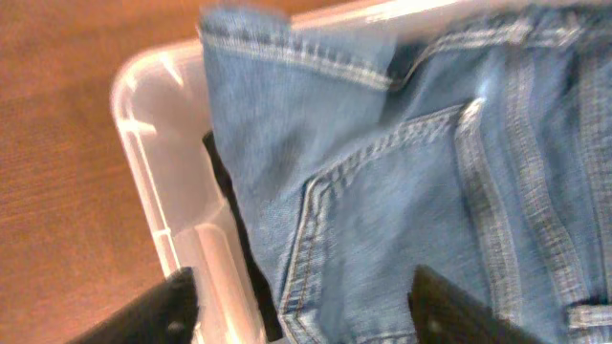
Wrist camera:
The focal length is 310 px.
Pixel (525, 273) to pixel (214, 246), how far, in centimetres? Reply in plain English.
The distance separating pixel (525, 273) and pixel (214, 246) is roughly 21 centimetres.
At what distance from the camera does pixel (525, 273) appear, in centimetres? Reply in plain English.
Looking through the camera, pixel (525, 273) is about 21 centimetres away.
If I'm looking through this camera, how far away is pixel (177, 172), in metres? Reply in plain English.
Seen from the camera, pixel (177, 172) lies at a depth of 0.19 metres.
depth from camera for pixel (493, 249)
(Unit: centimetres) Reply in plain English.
The depth of pixel (493, 249) is 20 centimetres.
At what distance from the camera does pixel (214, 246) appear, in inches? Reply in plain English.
From where the picture was taken, pixel (214, 246) is about 8 inches away.
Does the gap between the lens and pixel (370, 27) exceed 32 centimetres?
No.
